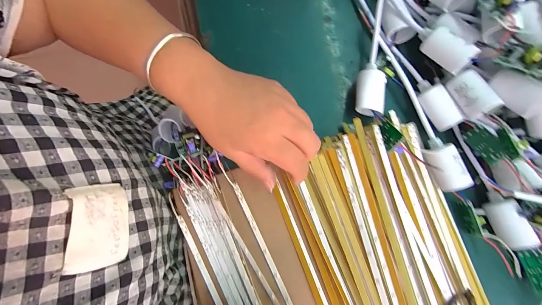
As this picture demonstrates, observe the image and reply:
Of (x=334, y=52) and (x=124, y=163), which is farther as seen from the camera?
(x=334, y=52)

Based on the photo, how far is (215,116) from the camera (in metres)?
0.208

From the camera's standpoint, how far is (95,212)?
174 mm

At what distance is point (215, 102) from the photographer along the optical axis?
210 millimetres

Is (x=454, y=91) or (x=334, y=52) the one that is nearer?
(x=454, y=91)

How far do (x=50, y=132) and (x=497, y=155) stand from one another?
379 mm

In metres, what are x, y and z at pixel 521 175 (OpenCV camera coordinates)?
(0.238, 0.022, 0.243)

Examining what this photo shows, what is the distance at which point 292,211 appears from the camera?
0.270 m

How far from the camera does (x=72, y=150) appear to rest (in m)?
0.178

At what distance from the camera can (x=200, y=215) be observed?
270 millimetres

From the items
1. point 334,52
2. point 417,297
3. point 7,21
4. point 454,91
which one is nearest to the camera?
point 7,21

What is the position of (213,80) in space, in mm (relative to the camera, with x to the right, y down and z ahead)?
(-49, -61, 217)

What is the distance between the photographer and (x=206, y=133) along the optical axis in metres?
0.219

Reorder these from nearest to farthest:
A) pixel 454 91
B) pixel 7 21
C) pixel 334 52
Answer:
pixel 7 21 < pixel 454 91 < pixel 334 52

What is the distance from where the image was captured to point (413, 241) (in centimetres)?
24.1

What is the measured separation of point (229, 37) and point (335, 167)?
206 millimetres

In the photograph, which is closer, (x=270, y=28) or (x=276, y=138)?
(x=276, y=138)

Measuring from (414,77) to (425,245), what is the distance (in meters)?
0.175

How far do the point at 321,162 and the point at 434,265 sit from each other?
0.140 meters

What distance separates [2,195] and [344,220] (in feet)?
0.811

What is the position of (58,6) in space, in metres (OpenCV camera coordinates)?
(-0.183, -0.126, 0.220)

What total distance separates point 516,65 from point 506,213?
139 mm

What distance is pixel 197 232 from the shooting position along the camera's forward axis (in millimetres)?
266
